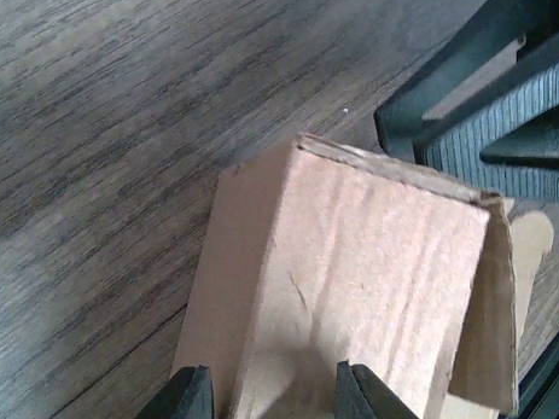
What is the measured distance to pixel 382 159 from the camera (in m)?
0.09

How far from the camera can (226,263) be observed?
0.12 m

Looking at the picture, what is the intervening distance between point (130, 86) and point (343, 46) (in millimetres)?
93

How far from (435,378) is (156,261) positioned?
0.10 meters

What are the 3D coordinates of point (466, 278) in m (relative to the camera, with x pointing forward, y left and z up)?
(0.104, -0.041, -0.015)

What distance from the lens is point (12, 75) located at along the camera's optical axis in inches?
5.70

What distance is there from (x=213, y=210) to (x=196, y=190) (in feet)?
0.05

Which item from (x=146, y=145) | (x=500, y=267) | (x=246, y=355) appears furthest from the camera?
(x=146, y=145)

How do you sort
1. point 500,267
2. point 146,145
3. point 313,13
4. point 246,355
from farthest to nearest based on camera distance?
point 313,13, point 146,145, point 500,267, point 246,355

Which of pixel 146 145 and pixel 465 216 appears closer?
pixel 465 216

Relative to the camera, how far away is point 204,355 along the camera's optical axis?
12.1 centimetres

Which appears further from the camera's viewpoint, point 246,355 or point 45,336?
point 45,336

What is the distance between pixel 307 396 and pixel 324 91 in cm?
14.1

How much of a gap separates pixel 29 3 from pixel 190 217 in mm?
86

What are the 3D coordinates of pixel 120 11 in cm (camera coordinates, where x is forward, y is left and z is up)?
(15.9, 5.4, 6.7)

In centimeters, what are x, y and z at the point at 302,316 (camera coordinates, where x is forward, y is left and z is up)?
(8.9, -0.4, -2.0)

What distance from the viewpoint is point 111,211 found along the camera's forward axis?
0.16 m

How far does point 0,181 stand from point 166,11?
8.0 centimetres

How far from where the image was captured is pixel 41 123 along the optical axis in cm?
14.9

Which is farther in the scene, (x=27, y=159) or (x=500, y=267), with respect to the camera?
(x=27, y=159)

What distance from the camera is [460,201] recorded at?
0.10 meters

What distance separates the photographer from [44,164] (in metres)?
0.15

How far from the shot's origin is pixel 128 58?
0.530 ft
